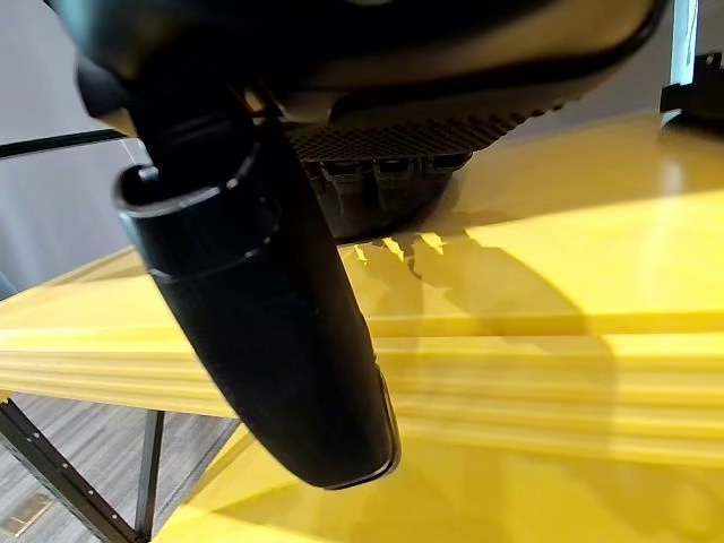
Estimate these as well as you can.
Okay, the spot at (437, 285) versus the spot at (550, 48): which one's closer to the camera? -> the spot at (550, 48)
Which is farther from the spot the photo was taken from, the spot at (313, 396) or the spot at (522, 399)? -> the spot at (522, 399)
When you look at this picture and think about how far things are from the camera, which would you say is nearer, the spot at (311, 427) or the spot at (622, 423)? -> the spot at (311, 427)
